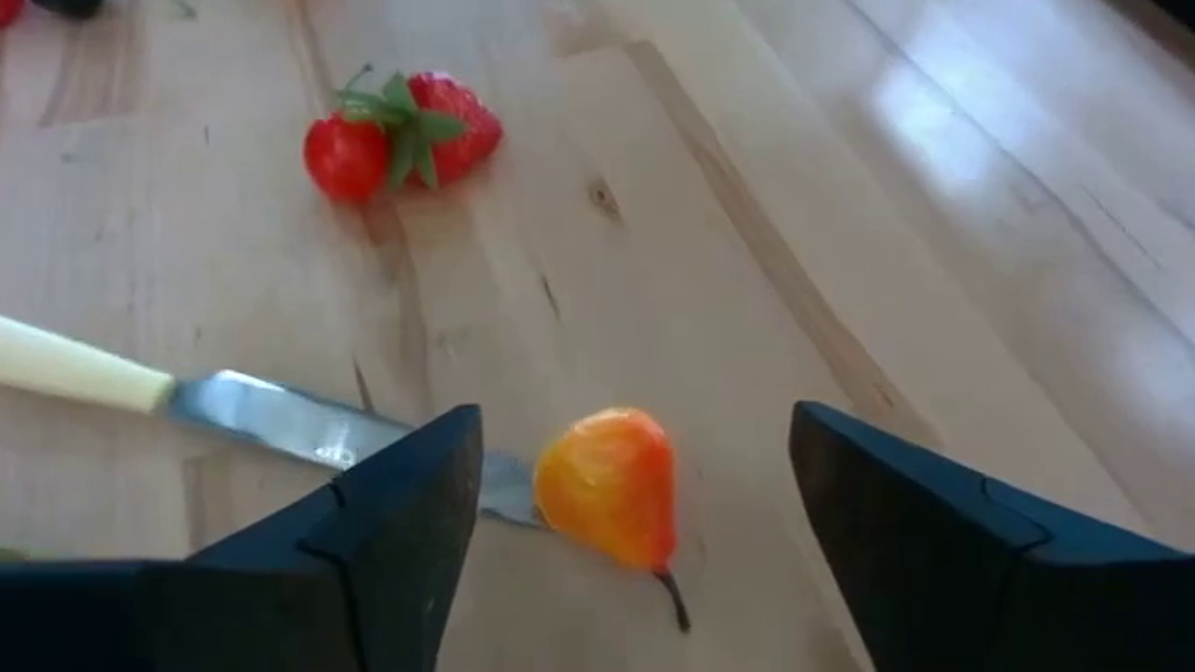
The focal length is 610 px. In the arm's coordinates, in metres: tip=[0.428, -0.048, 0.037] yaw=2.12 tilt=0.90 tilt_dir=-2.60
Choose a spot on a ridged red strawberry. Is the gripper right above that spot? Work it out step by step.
Ridged red strawberry: pixel (450, 116)
Spot straight below the gripper: (641, 471)
Error right in the picture ≈ -0.049 m
Error up in the picture ≈ 0.098 m
Picture right, in the arm's axes = (cos(yaw), sin(yaw)) = (cos(2.12), sin(2.12)) = (-0.522, 0.853)
Picture up, in the arm's axes = (-sin(yaw), cos(yaw)) = (-0.853, -0.522)
Move = error right × picture right + error up × picture up = -0.049 × (-0.522, 0.853) + 0.098 × (-0.853, -0.522) = (-0.058, -0.093) m
Target = tip + move = (0.428, -0.048) + (-0.058, -0.093) = (0.370, -0.141) m
Distance to move = √((-0.058)² + (-0.093)²) = 0.110 m
Lined up (within 0.02 m)? 0.110 ≥ 0.02, so no
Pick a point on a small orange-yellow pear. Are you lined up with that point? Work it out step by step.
Small orange-yellow pear: pixel (607, 488)
Spot straight below the gripper: (641, 471)
Error right in the picture ≈ -0.007 m
Error up in the picture ≈ -0.004 m
Picture right, in the arm's axes = (cos(yaw), sin(yaw)) = (cos(2.12), sin(2.12)) = (-0.522, 0.853)
Picture up, in the arm's axes = (-sin(yaw), cos(yaw)) = (-0.853, -0.522)
Move = error right × picture right + error up × picture up = -0.007 × (-0.522, 0.853) + (-0.004) × (-0.853, -0.522) = (0.007, -0.004) m
Target = tip + move = (0.428, -0.048) + (0.007, -0.004) = (0.435, -0.052) m
Distance to move = √(0.007² + (-0.004)²) = 0.008 m
Lined up (within 0.02 m)? 0.008 < 0.02, so yes
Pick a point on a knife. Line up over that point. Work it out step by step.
Knife: pixel (226, 411)
Spot straight below the gripper: (641, 471)
Error right in the picture ≈ -0.098 m
Error up in the picture ≈ 0.018 m
Picture right, in the arm's axes = (cos(yaw), sin(yaw)) = (cos(2.12), sin(2.12)) = (-0.522, 0.853)
Picture up, in the arm's axes = (-sin(yaw), cos(yaw)) = (-0.853, -0.522)
Move = error right × picture right + error up × picture up = -0.098 × (-0.522, 0.853) + 0.018 × (-0.853, -0.522) = (0.036, -0.093) m
Target = tip + move = (0.428, -0.048) + (0.036, -0.093) = (0.464, -0.141) m
Distance to move = √(0.036² + (-0.093)²) = 0.100 m
Lined up to begin with (within 0.02 m)? 0.100 ≥ 0.02, so no
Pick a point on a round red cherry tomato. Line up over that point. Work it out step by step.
Round red cherry tomato: pixel (346, 157)
Spot straight below the gripper: (641, 471)
Error right in the picture ≈ -0.079 m
Error up in the picture ≈ 0.089 m
Picture right, in the arm's axes = (cos(yaw), sin(yaw)) = (cos(2.12), sin(2.12)) = (-0.522, 0.853)
Picture up, in the arm's axes = (-sin(yaw), cos(yaw)) = (-0.853, -0.522)
Move = error right × picture right + error up × picture up = -0.079 × (-0.522, 0.853) + 0.089 × (-0.853, -0.522) = (-0.035, -0.114) m
Target = tip + move = (0.428, -0.048) + (-0.035, -0.114) = (0.393, -0.162) m
Distance to move = √((-0.035)² + (-0.114)²) = 0.119 m
Lined up to begin with (within 0.02 m)? 0.119 ≥ 0.02, so no
